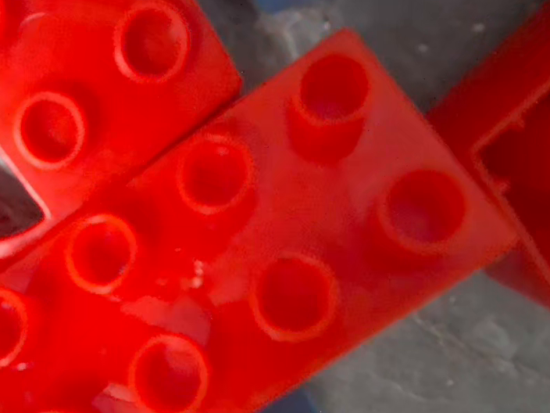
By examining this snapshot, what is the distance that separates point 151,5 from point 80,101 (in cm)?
1.4

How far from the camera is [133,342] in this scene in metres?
0.060

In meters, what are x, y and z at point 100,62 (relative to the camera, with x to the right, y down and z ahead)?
(-0.023, -0.017, 0.065)

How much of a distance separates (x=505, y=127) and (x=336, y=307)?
0.038 m

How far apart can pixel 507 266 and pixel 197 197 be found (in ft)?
0.186

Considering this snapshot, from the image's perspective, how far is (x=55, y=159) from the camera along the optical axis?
64 millimetres

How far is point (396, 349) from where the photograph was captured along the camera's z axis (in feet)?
0.364

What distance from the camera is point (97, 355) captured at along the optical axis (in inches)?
2.35

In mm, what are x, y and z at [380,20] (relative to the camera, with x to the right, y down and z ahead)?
(16, -28, 97)

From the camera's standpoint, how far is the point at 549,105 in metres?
0.091

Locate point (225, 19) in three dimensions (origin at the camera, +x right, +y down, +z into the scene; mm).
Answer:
(-9, -28, 89)

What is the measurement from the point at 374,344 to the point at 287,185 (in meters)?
0.055

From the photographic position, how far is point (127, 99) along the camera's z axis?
6.7 cm

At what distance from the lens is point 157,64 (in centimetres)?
6.7

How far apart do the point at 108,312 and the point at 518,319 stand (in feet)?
0.287

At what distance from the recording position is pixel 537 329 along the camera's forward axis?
11.9 cm

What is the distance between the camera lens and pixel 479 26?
0.336 ft

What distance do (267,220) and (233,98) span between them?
0.059 ft
